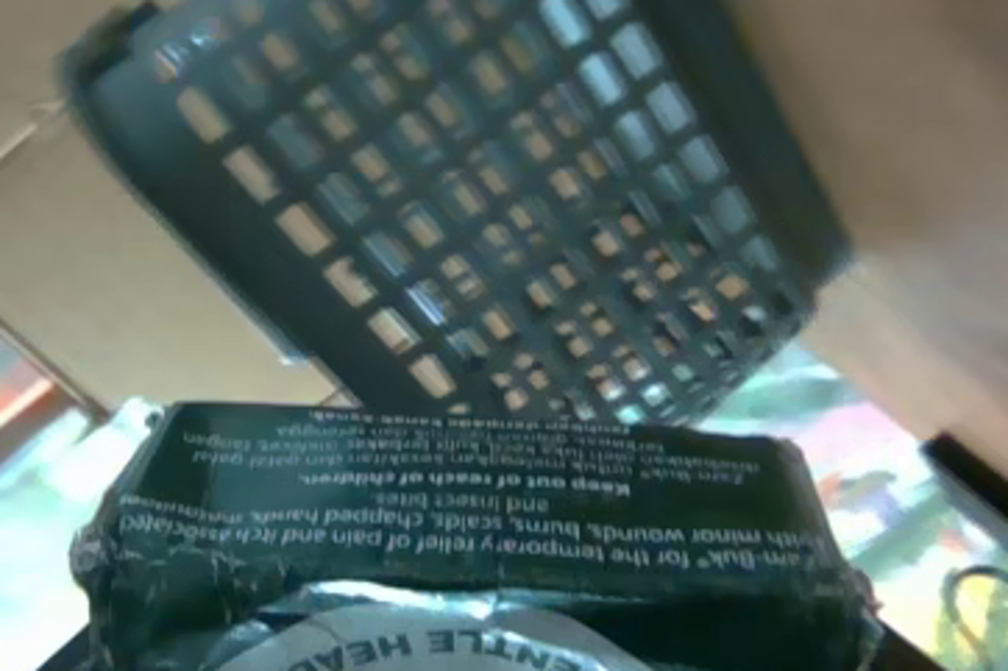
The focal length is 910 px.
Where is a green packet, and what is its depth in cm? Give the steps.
Pixel: (483, 619)
Edge pixels: (93, 611), (864, 611)
Apparent span = 864 - 93 = 771 px
Physical span ≈ 5.8 cm
Distance from the camera = focal length · physical span / apparent span = 910 · 5.8 / 771 = 6.8 cm
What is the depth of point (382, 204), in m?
0.440
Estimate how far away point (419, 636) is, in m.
0.067
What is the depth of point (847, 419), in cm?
104.7
